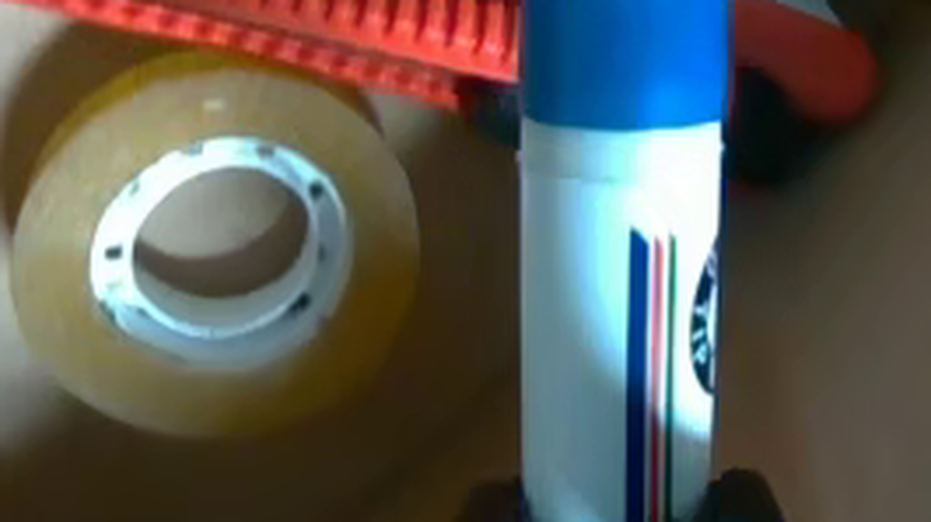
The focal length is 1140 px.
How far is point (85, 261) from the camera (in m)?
0.16
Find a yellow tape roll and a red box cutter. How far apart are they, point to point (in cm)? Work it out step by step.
Yellow tape roll: pixel (187, 362), depth: about 16.8 cm
Red box cutter: pixel (397, 19), depth: about 15.4 cm
Offset in the image plane: about 6.0 cm
Depth offset = 16.8 - 15.4 = 1.4 cm
Straight-line distance = sqrt(offset in the image plane^2 + depth offset^2) = sqrt(6.0^2 + 1.4^2) = 6.2 cm
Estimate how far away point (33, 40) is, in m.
0.17
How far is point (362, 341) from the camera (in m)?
0.18
